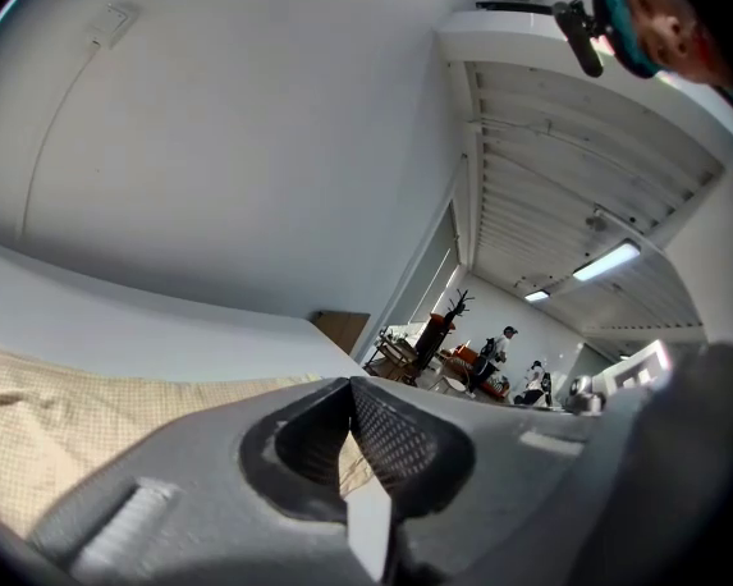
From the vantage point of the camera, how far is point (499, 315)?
466.9cm

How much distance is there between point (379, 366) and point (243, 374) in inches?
76.74

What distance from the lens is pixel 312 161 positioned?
54.7cm

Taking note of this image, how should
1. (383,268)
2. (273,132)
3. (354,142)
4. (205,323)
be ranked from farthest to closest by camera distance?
(383,268) → (354,142) → (273,132) → (205,323)

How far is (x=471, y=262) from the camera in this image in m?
4.488

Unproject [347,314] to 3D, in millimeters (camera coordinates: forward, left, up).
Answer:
(1167, 116, -130)

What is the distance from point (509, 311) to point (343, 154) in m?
5.643

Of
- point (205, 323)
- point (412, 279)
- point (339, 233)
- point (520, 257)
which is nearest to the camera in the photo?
point (205, 323)

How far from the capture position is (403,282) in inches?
65.52

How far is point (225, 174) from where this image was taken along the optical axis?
1.228 ft

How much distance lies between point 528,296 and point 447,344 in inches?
98.98

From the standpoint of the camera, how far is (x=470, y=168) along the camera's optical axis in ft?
5.408

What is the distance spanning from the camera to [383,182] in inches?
34.30

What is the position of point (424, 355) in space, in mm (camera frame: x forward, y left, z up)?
(3594, -1113, -1195)

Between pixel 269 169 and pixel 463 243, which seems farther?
pixel 463 243

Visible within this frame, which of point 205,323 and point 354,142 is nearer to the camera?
point 205,323

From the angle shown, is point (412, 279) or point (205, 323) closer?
point (205, 323)

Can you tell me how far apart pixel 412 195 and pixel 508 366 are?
17.932 feet

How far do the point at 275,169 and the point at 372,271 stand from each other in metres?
0.835

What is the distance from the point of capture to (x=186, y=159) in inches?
11.01

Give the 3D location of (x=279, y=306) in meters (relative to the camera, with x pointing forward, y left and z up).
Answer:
(0.746, 0.357, -0.058)

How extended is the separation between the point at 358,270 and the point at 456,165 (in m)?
1.413

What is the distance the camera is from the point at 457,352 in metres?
4.971
